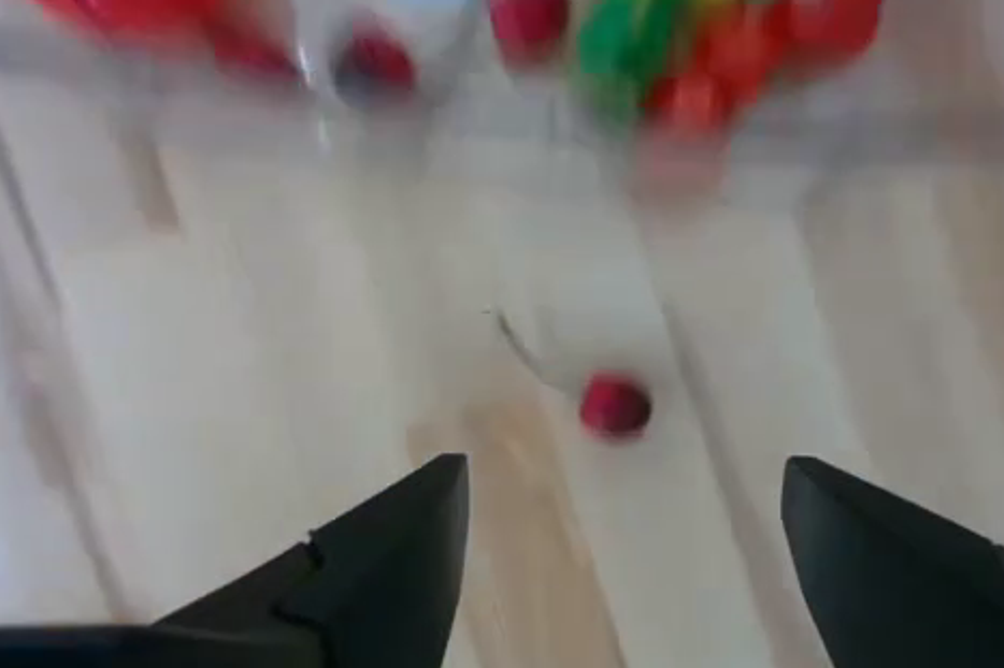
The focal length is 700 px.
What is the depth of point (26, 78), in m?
0.208
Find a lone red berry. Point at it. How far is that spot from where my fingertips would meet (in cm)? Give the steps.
Where the fingertips would meet: at (629, 485), depth ≈ 11.0 cm
Lone red berry: at (615, 407), depth ≈ 19.6 cm
Forward = object depth - fingertip depth = 19.6 - 11.0 = 8.6 cm
Right of the fingertips ≈ 0.4 cm
Down from the fingertips ≈ -0.7 cm
Distance = sqrt(forward^2 + right^2 + down^2) = sqrt(8.6^2 + 0.4^2 + (-0.7)^2) = 8.6 cm
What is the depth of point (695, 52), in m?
0.184
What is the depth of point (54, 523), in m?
0.212
